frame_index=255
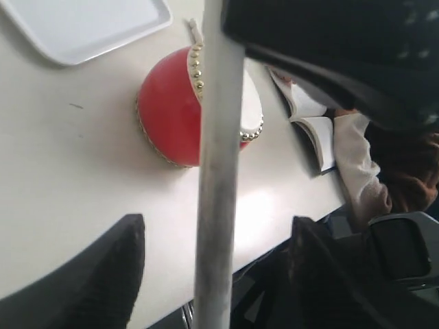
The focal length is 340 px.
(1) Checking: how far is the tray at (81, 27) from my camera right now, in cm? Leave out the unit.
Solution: 38.0
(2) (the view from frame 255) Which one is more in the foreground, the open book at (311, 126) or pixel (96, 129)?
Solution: pixel (96, 129)
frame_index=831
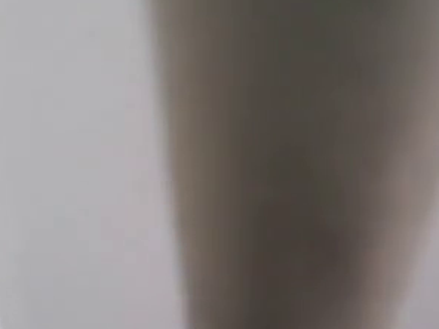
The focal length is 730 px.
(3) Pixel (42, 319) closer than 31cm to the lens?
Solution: Yep.
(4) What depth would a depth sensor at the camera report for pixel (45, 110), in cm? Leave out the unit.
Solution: 14.3
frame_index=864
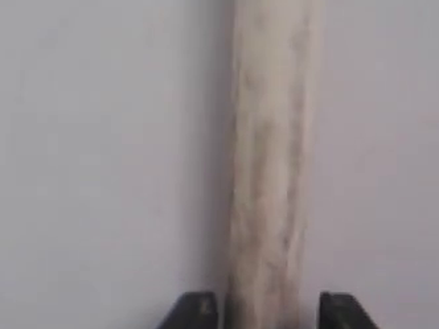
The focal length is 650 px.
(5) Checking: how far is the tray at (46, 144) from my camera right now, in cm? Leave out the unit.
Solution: 12.1
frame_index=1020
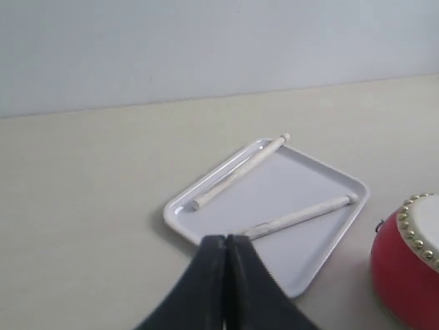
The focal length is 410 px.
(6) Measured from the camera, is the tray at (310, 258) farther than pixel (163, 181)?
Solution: Nope.
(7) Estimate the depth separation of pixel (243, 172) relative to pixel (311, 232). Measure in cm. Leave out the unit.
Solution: 8.2
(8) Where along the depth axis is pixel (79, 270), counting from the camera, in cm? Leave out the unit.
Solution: 44.2
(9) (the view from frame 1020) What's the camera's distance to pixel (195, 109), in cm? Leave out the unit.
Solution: 74.8
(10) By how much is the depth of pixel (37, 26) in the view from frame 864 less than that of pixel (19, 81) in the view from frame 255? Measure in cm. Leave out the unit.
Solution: 18.4
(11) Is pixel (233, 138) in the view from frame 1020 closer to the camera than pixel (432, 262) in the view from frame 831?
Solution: Nope.
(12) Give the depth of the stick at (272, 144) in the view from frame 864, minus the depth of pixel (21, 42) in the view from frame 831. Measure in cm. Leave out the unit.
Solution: -3.1
